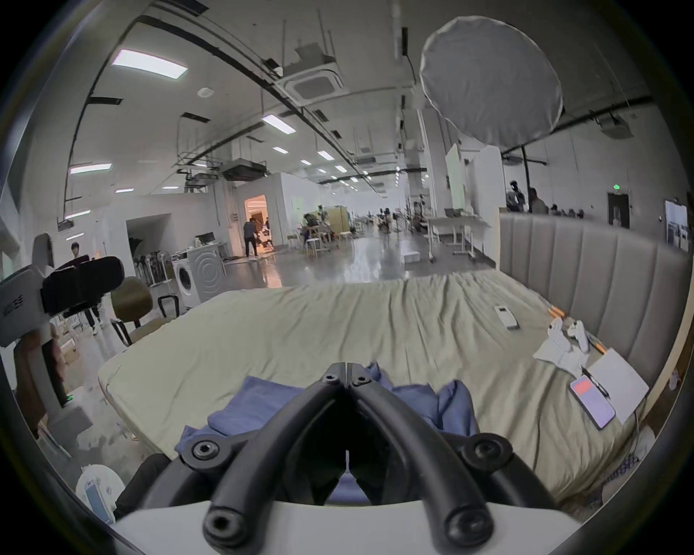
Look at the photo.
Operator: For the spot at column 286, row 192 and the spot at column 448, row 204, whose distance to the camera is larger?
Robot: the spot at column 286, row 192
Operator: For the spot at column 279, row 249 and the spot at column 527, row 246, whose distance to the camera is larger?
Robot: the spot at column 279, row 249
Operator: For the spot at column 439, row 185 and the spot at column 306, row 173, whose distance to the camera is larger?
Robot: the spot at column 306, row 173
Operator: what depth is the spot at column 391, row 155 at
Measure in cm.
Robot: approx. 721 cm
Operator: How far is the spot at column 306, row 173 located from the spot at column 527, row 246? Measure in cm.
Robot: approx. 848 cm
